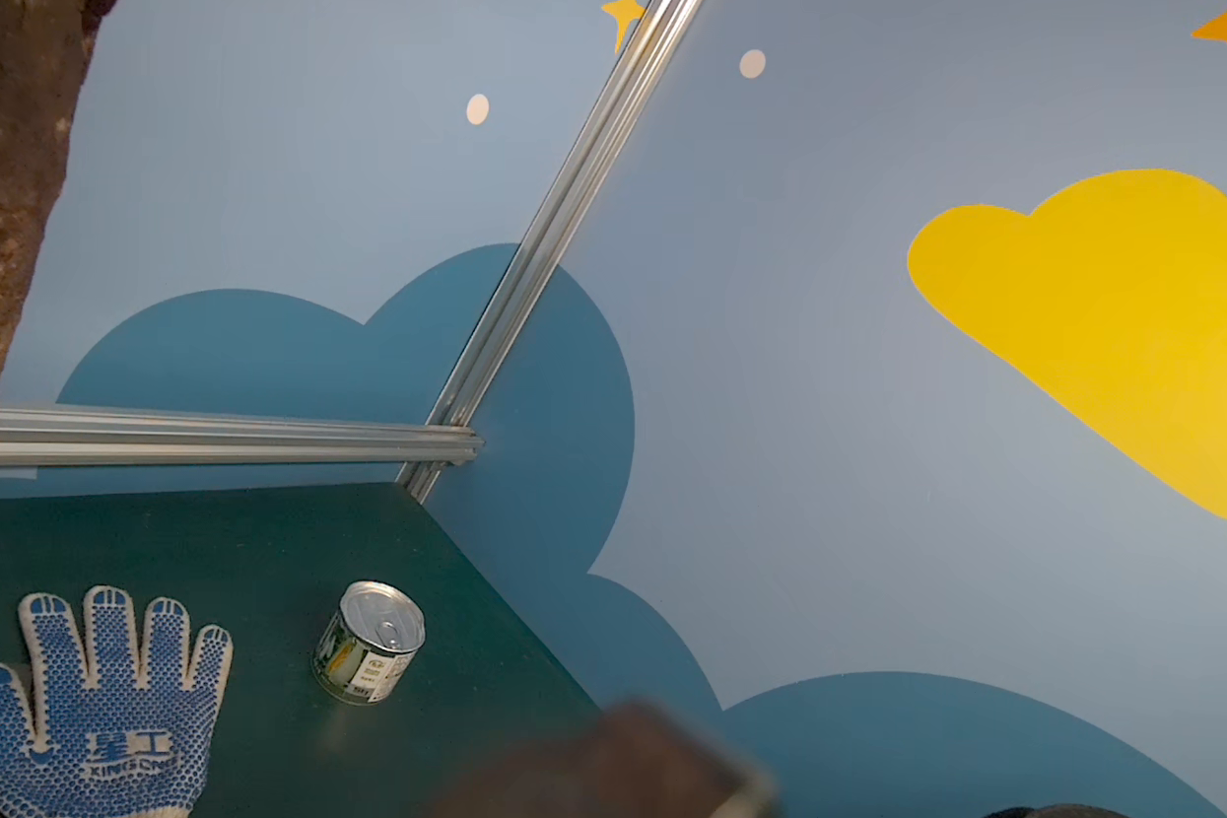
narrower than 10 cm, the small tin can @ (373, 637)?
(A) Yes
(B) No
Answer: (A) Yes
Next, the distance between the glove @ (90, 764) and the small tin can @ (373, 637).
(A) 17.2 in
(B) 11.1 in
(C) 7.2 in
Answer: (C) 7.2 in
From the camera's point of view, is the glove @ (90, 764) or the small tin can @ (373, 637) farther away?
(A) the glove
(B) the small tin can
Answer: (B) the small tin can
